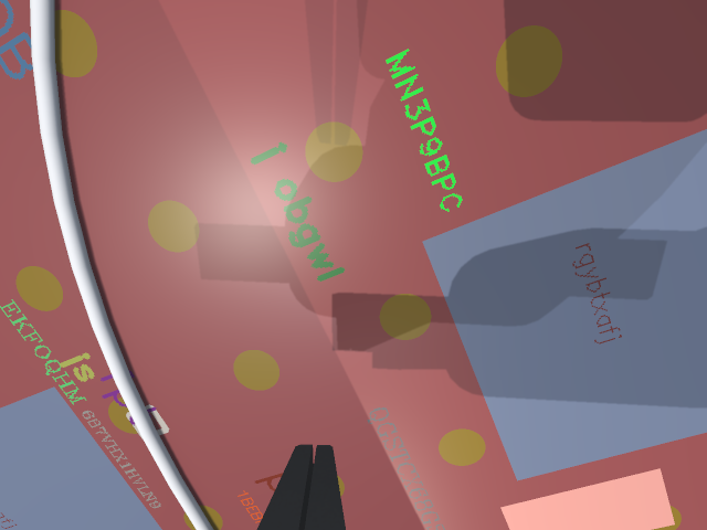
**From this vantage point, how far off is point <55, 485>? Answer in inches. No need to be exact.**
I'd estimate 6 inches.

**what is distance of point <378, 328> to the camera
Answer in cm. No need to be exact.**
Close to 13 centimetres.

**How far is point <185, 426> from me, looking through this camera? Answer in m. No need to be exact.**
I'd estimate 0.15 metres.

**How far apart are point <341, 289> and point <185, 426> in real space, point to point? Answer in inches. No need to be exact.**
Best guess: 3 inches.

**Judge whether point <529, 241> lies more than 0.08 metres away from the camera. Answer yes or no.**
Yes.

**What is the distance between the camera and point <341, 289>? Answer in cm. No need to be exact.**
Its depth is about 13 centimetres.

